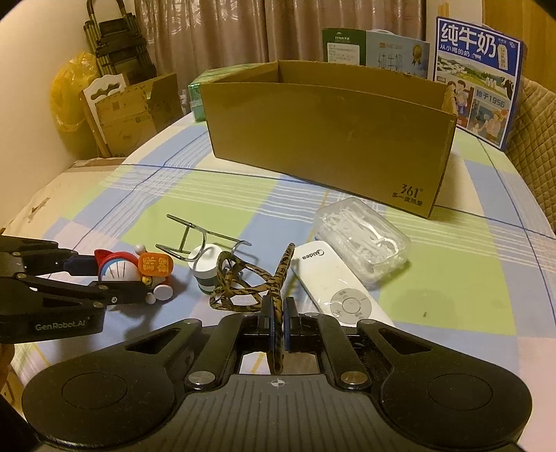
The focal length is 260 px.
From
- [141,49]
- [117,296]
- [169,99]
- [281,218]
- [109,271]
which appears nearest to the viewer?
[117,296]

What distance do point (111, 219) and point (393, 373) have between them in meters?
0.38

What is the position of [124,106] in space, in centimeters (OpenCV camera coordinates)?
(-73.6, -65.0, 97.3)

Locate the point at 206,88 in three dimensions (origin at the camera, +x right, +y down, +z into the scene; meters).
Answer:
(-0.100, -0.216, 0.313)

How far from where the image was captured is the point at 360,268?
21.2cm

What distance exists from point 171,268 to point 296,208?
157mm

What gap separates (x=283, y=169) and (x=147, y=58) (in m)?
1.96

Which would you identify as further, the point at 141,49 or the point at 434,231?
the point at 141,49

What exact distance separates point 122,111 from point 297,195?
1.19 meters

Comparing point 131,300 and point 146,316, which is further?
point 146,316

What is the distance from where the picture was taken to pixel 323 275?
0.21 metres

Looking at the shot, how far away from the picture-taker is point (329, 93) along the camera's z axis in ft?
0.77

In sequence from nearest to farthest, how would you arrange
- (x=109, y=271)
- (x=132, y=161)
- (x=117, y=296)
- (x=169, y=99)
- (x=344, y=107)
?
(x=117, y=296)
(x=109, y=271)
(x=344, y=107)
(x=132, y=161)
(x=169, y=99)

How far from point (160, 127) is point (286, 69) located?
89.4 cm

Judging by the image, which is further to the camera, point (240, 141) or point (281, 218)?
point (240, 141)

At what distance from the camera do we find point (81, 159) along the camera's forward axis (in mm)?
1258

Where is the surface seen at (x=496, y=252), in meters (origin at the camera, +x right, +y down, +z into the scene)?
(0.255, 0.013, 0.222)

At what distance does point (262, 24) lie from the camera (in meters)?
1.10

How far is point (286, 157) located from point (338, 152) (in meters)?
0.07

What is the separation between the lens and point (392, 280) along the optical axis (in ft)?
0.71

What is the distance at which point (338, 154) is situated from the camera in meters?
0.28

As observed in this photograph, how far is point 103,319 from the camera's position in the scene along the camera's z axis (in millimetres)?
129

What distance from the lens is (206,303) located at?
0.21 m
